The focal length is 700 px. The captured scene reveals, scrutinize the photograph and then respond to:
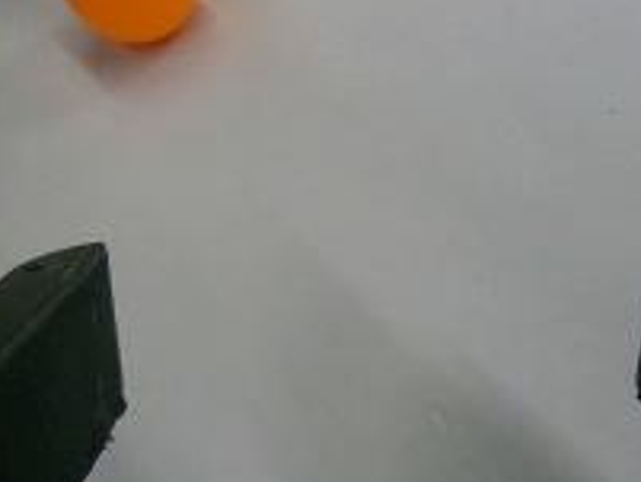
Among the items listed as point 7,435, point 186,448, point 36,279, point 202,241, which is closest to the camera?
point 7,435

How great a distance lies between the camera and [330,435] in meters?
0.14

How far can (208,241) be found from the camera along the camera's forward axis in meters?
0.17

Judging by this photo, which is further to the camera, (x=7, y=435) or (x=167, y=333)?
(x=167, y=333)

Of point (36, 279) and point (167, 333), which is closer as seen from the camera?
point (36, 279)

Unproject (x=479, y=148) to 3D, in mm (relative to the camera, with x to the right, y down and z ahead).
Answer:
(39, -22, 171)

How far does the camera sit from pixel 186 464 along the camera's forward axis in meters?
0.14

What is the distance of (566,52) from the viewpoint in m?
0.18

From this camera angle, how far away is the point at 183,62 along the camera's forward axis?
0.21 m

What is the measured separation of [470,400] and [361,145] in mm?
73

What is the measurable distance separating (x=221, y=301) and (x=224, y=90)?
0.222ft

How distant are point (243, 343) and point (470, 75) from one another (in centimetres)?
9.2

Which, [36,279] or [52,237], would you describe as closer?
[36,279]

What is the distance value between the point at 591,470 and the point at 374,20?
135mm

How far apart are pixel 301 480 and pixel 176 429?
0.03 metres

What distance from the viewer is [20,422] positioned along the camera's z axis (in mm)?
72

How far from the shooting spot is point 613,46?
18.1 cm

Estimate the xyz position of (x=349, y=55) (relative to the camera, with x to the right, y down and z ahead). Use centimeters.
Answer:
(0.8, -5.1, 19.7)

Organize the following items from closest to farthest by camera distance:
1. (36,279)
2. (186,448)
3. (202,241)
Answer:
1. (36,279)
2. (186,448)
3. (202,241)

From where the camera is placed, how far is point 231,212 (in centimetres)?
17.4

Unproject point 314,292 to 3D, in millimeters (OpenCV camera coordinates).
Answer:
(-1, 12, 157)

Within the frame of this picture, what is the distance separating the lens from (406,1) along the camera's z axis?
0.671 ft

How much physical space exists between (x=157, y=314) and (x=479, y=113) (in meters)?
0.09
